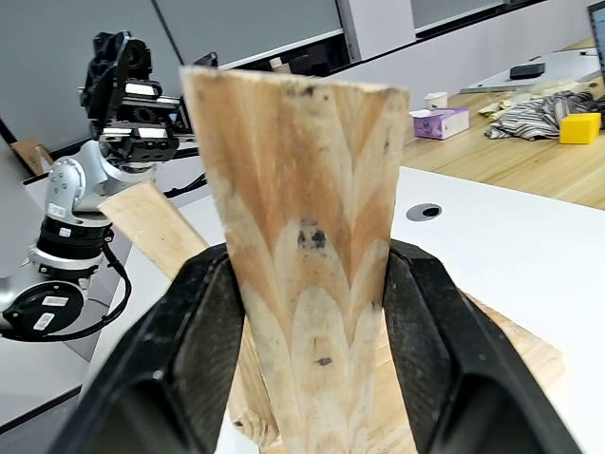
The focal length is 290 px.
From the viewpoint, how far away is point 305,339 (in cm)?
8.1

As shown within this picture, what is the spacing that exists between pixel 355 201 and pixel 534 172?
61.8 centimetres

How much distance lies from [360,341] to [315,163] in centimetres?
5.6

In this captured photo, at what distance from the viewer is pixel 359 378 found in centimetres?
9.2

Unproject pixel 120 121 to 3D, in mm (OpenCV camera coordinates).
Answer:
(-150, -87, 244)

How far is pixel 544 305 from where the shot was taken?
289mm

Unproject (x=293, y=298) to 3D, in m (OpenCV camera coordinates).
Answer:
(-0.002, 0.019, 0.074)

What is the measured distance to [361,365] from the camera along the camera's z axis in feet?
0.297

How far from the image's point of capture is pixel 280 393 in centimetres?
9.3

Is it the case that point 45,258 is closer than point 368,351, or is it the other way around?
point 368,351

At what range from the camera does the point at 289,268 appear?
0.070 meters

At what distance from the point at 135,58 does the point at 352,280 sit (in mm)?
271

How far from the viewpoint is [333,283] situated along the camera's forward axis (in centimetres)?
7.3

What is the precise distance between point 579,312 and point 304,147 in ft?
1.171

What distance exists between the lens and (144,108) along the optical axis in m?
0.249

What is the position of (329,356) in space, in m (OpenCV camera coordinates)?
(0.008, 0.038, 0.084)

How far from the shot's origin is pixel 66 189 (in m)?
0.296

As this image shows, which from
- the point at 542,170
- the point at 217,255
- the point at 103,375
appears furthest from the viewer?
the point at 542,170

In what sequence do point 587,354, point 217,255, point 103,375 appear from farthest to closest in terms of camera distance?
point 587,354 > point 217,255 > point 103,375

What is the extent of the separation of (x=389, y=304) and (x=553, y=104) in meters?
0.850

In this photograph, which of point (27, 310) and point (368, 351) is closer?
point (368, 351)

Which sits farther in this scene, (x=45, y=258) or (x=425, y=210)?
(x=425, y=210)
